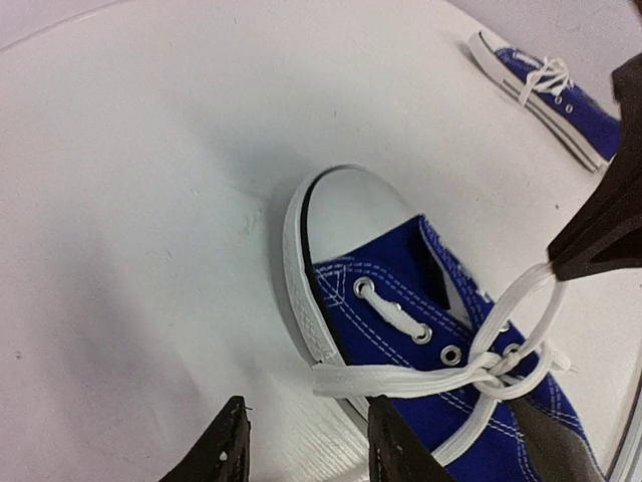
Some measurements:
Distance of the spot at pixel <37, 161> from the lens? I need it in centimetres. 19.3 cm
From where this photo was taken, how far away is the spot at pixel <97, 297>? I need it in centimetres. 16.0 cm
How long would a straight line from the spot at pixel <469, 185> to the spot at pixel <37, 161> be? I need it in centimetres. 34.2 cm
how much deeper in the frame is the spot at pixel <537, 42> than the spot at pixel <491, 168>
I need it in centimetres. 19.2 cm
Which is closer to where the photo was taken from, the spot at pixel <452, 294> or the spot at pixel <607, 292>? the spot at pixel <452, 294>
